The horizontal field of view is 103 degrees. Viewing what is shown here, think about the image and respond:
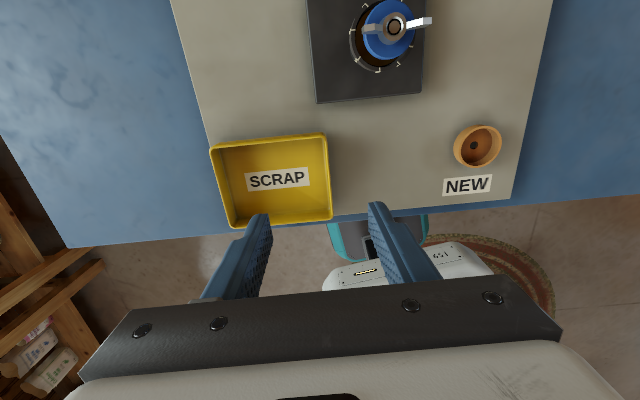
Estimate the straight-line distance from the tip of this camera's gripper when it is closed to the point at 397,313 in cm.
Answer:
10.2

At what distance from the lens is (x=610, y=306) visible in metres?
1.680

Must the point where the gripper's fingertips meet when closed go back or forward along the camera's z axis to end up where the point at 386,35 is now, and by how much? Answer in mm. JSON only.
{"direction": "forward", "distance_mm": 31}

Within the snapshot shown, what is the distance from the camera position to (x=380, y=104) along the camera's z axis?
33.4 cm

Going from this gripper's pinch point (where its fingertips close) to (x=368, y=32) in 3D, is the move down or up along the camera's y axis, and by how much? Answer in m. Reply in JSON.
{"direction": "up", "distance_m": 0.137}

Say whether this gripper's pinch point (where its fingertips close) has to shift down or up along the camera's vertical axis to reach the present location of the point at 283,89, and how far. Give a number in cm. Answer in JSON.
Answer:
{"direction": "up", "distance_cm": 15.3}

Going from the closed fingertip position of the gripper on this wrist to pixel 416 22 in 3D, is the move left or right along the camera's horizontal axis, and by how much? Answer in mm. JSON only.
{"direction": "right", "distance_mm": 70}

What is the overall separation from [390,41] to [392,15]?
0.016m

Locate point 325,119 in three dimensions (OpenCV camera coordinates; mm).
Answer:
(7, -106, 341)

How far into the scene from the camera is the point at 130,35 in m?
0.310

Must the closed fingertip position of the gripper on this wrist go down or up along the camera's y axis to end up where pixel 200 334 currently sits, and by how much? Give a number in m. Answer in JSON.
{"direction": "down", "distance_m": 0.021}

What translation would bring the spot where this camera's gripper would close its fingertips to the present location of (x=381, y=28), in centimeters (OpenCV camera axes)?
(4.6, -14.0, 2.7)

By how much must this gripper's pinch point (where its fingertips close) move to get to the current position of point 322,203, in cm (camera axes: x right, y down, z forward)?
(0.4, -0.8, 22.2)

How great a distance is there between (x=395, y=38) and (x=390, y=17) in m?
0.014

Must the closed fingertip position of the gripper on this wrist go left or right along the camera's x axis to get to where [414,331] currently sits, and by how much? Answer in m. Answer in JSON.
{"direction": "right", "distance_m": 0.022}

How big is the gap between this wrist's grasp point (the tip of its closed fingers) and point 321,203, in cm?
22.2

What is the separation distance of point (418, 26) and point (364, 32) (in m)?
0.040

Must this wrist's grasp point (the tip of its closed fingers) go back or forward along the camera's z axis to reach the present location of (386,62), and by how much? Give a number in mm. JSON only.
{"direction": "forward", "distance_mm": 76}

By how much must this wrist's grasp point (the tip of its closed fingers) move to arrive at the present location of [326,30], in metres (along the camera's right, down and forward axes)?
(0.008, -0.201, 0.122)

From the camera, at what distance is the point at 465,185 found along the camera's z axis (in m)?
0.382
